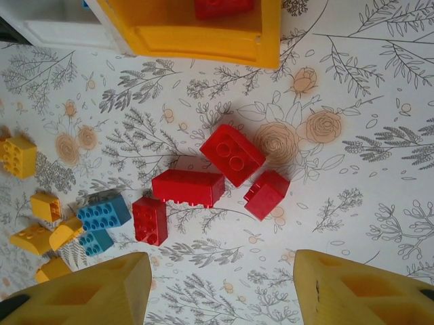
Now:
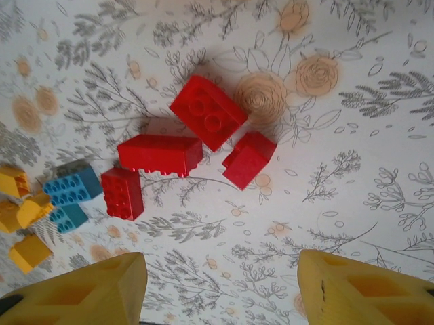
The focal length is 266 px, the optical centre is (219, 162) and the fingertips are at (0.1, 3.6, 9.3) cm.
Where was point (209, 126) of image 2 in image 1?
[233, 165]
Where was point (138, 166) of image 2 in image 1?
[169, 197]
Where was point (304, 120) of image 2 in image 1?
[313, 162]
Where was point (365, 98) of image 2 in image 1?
[364, 146]
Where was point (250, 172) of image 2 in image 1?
[268, 205]
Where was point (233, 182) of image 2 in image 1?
[253, 214]
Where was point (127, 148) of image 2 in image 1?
[160, 181]
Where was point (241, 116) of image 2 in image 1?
[261, 158]
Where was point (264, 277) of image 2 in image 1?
[277, 302]
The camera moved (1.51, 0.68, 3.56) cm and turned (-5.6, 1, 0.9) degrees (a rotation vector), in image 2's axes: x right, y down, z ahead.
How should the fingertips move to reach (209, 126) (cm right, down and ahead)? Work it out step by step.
Match in image 1: (233, 165)
Lens distortion: small
Corrected for the turn = (233, 165) rotated by (5.6, -1, -0.9) degrees = (228, 139)
Parallax in x = 228 - 209 = 19 px
Pixels from centre = 228 - 219 = 9 px
Depth = (focal length · move right - pixels from centre · move ahead) / parallax = (266 · 1.51 - 9 · 3.56) / 19 = (401.66 - 32.04) / 19 = 369.62 / 19 = 19.5 cm
Right of the camera = (x - centre x) · depth / focal length = (209 - 219) · 19.5 / 266 = -0.7 cm
Down from the camera = (y - centre y) · depth / focal length = (126 - 162) · 19.5 / 266 = -2.6 cm
Offset = (right, down, depth) - fingertips = (-0.7, -2.6, 19.5) - (0.1, 3.6, 9.3) = (-0.8, -6.2, 10.2) cm
Is that point where the fingertips would close? no
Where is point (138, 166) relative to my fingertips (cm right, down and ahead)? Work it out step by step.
Match in image 1: (169, 197)
Lens distortion: small
Corrected for the turn = (169, 197) rotated by (5.6, -1, -0.9) degrees = (165, 172)
Parallax in x = 165 - 138 = 27 px
Pixels from centre = 165 - 219 = -54 px
Depth = (focal length · move right - pixels from centre · move ahead) / parallax = (266 · 1.51 - (-54) · 3.56) / 27 = (401.66 - (-192.24)) / 27 = 593.9 / 27 = 22.0 cm
Right of the camera = (x - centre x) · depth / focal length = (138 - 219) · 22.0 / 266 = -6.7 cm
Down from the camera = (y - centre y) · depth / focal length = (166 - 162) · 22.0 / 266 = 0.3 cm
Offset = (right, down, depth) - fingertips = (-6.7, 0.3, 22.0) - (0.1, 3.6, 9.3) = (-6.8, -3.3, 12.7) cm
Is that point where the fingertips would close? no
